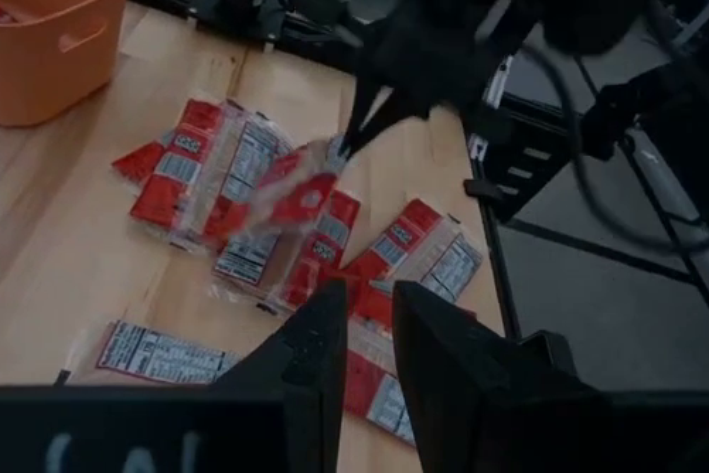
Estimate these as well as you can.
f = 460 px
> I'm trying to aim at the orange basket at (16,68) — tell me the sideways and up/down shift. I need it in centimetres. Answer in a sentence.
Move 27.3 centimeters left and 4.7 centimeters up to align with the orange basket.
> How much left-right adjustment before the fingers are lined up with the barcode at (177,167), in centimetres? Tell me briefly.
15.6 centimeters left or so.
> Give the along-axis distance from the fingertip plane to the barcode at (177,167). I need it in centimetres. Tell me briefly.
32.3 centimeters more.
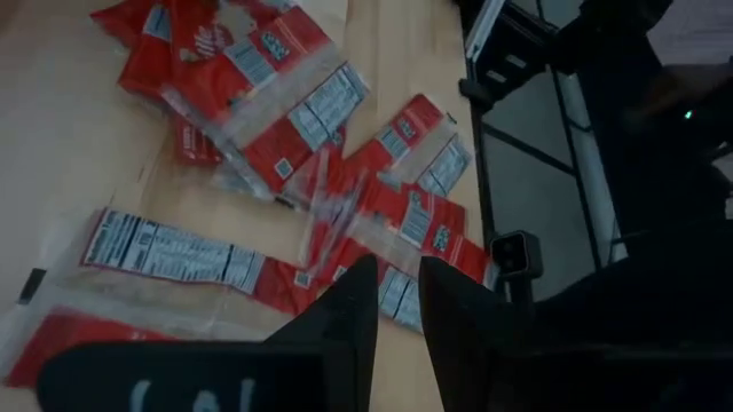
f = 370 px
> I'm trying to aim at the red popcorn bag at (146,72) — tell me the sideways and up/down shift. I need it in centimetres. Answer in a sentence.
Move 17.4 centimeters left and 5.8 centimeters up to align with the red popcorn bag at (146,72).
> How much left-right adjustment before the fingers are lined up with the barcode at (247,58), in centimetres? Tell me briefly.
10.2 centimeters left or so.
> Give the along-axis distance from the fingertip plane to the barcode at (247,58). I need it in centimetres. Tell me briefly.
20.3 centimeters more.
